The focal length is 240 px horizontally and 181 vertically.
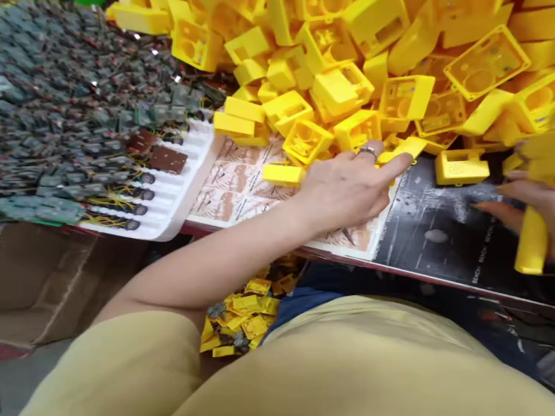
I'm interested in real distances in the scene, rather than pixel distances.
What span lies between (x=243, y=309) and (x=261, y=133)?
0.400 metres

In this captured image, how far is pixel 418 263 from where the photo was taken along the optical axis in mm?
226

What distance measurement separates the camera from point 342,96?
0.238 meters

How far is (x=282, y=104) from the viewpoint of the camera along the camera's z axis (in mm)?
278

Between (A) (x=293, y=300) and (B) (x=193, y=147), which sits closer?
(B) (x=193, y=147)

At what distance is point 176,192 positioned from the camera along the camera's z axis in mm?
319

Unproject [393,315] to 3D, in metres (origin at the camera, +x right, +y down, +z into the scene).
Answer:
(0.148, 0.185, 0.267)

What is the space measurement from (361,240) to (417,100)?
183 millimetres

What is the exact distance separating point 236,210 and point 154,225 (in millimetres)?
104

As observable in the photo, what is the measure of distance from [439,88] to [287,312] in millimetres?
459

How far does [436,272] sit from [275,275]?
0.375 metres

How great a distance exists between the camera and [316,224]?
0.207 metres

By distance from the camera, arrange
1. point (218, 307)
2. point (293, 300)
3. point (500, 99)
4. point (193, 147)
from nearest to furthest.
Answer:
point (500, 99) → point (193, 147) → point (293, 300) → point (218, 307)

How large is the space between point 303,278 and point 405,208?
27.7 centimetres

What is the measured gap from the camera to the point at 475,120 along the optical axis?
205mm

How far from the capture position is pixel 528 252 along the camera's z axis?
15.4 cm

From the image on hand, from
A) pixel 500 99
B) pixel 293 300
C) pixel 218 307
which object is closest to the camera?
pixel 500 99

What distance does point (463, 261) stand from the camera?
0.699ft

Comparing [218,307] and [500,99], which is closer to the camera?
[500,99]

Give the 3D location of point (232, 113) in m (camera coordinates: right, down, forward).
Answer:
(-0.046, -0.134, 0.291)

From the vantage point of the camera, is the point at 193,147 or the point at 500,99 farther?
the point at 193,147

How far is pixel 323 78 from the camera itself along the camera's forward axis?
242 millimetres

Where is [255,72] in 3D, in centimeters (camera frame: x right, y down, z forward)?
(-2.0, -18.5, 28.3)
